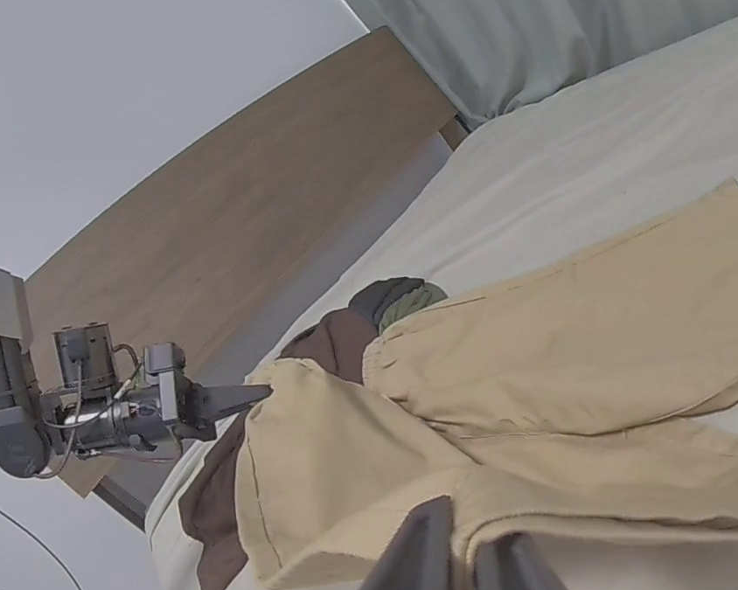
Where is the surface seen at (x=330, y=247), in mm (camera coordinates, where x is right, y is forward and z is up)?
(-102, 1215, 124)

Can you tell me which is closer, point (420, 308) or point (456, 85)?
point (420, 308)

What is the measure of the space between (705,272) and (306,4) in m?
1.443

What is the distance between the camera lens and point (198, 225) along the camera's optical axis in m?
1.053

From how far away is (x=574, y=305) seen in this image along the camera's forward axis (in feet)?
1.375

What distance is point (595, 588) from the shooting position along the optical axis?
21.5cm

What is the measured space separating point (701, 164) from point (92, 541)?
1290 mm

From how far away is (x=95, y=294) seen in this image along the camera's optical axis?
0.931 m

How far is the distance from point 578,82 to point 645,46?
0.220m

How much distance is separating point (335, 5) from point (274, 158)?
65.1 centimetres

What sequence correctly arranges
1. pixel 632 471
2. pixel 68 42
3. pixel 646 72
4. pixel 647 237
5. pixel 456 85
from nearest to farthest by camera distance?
pixel 632 471 → pixel 647 237 → pixel 646 72 → pixel 68 42 → pixel 456 85

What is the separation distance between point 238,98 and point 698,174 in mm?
1148

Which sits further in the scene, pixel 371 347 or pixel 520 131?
pixel 520 131

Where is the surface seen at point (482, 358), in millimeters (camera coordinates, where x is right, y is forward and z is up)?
(114, 454, -66)

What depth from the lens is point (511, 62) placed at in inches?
47.39

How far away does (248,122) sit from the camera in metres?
1.141

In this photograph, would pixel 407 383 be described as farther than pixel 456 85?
No

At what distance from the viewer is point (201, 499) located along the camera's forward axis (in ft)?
1.959

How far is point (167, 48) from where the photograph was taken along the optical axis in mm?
1111

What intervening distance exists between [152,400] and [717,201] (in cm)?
58.1

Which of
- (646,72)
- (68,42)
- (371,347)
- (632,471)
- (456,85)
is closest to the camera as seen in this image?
(632,471)

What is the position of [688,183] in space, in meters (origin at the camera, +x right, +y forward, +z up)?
(0.360, 0.425, 0.125)

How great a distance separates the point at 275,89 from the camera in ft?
3.875
